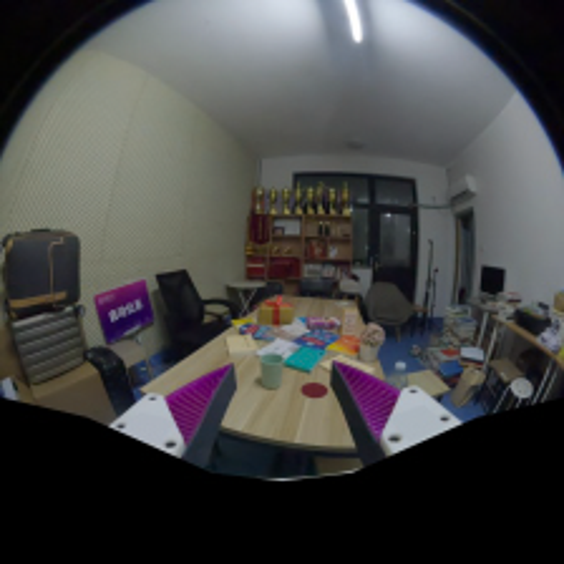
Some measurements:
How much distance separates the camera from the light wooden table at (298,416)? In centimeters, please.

55.8

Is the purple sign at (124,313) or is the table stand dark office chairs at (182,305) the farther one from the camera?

table stand dark office chairs

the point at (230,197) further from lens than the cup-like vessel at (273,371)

Yes.

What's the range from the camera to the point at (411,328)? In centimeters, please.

322.4

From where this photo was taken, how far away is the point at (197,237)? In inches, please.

101.4

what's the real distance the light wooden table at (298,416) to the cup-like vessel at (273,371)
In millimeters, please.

182

